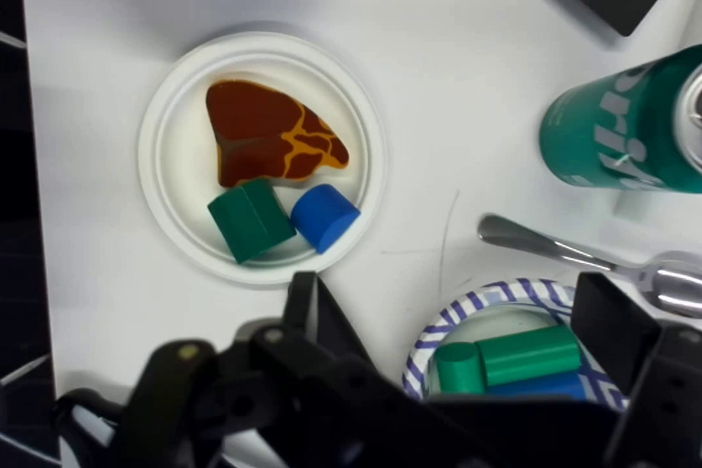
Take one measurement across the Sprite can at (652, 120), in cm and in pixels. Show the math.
Physical size ≈ 6.0 cm
Opposite edges: (652, 61), (652, 190)
Apparent size = 190 − 61 = 129 px
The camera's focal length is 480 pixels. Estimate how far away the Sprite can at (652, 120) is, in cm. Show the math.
Depth = focal length × physical size ÷ apparent size = 480 × 6.0 ÷ 129 = 22.3 cm
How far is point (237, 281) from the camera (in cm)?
30.3
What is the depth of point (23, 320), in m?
1.025
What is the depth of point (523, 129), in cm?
31.1
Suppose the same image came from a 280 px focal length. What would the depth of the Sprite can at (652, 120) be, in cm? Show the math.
Depth = focal length × physical size ÷ apparent size = 280 × 6.0 ÷ 129 = 13.0 cm
